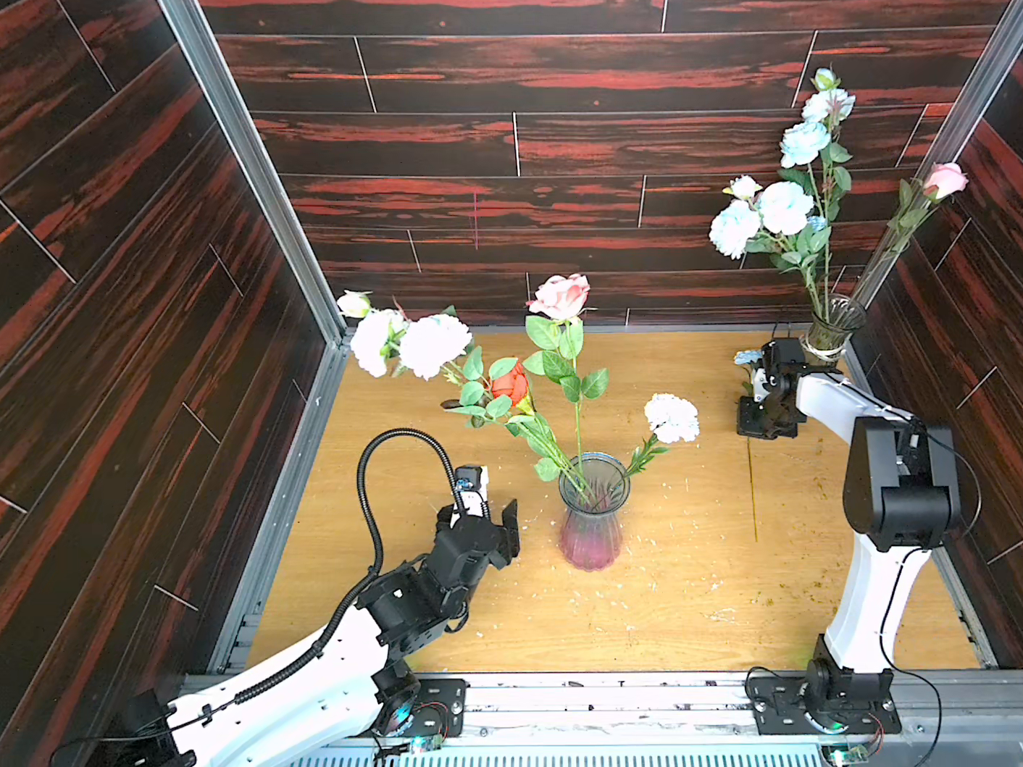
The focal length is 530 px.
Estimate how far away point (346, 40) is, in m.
0.787
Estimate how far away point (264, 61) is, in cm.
81.6
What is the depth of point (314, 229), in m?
1.051
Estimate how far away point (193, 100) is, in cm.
80.1
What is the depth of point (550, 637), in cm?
81.6
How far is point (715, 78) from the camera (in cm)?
82.6
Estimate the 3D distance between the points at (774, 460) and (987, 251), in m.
0.476
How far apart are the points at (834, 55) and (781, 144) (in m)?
0.138
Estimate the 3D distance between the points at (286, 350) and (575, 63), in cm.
74.9
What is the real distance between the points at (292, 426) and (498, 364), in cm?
68.0
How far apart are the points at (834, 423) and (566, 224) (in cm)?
60.7
